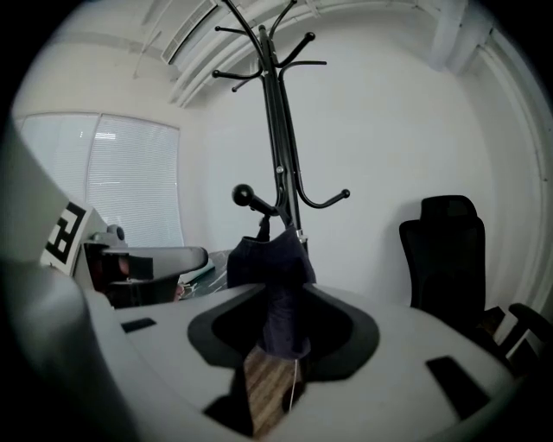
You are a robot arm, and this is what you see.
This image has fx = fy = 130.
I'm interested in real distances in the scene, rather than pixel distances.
Length of the straight line joining the spot at (x=295, y=117) and the spot at (x=286, y=155)?

roughly 89.5cm

Estimate depth: the spot at (x=227, y=177).

roughly 124.8cm

Can you estimate how far the spot at (x=172, y=182) is from the spot at (x=227, y=177)?

roughly 79.0cm

The spot at (x=306, y=121) vs the spot at (x=286, y=155): is the first one farther from the camera? Return a boolean.

true

Distance from camera to the spot at (x=172, y=182): does it exceed 80cm? Return a boolean.

true

Compute the norm of the vector from the spot at (x=310, y=128) to the spot at (x=306, y=121).

roughly 7.1cm

